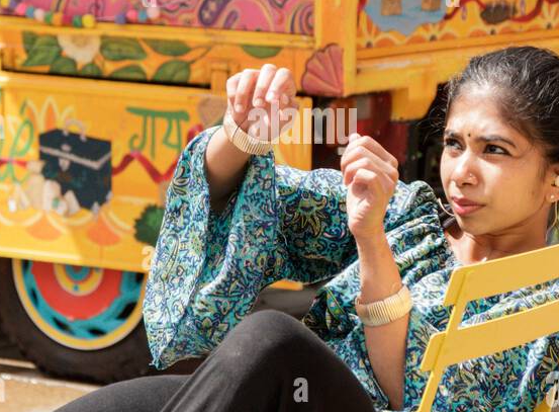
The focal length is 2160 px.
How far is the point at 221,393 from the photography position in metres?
2.85

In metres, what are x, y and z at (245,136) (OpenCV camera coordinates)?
(-0.05, -0.10, 3.20)

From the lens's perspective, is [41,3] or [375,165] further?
[41,3]

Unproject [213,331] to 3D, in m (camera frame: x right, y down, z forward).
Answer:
(-0.10, 0.19, 3.29)

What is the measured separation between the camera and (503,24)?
20.0 ft

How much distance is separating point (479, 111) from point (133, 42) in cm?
243

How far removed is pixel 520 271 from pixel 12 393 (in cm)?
286

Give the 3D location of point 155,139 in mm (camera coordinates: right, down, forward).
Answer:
(-319, -171, 5560)

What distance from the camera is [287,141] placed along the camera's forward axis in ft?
17.7

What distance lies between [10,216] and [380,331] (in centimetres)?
282

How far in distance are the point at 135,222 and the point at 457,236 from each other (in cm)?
228

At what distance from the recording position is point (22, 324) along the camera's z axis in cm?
592

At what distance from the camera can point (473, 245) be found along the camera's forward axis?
337 cm

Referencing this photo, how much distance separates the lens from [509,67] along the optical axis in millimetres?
3318

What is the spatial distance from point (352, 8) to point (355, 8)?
0.02 metres

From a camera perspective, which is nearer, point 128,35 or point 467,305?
point 467,305

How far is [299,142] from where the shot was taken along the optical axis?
5.38 meters

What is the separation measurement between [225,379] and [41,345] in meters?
3.08

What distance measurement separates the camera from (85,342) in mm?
5820

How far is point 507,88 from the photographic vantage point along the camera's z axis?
3291 millimetres

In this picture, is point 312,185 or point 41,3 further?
point 41,3
